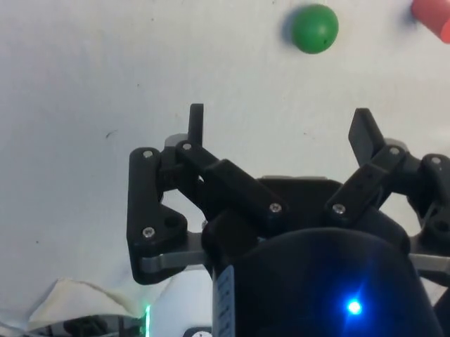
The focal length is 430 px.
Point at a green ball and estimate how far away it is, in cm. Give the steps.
Position in the image: (314, 29)
Edge pixels: (292, 29), (338, 29)
Apparent size = 338 - 292 = 46 px
Real size: about 4.1 cm
Distance from the camera = focal length * real size / apparent size = 430 * 4.1 / 46 = 38.3 cm
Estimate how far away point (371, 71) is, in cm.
46.0
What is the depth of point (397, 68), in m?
0.460
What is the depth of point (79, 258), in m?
0.617
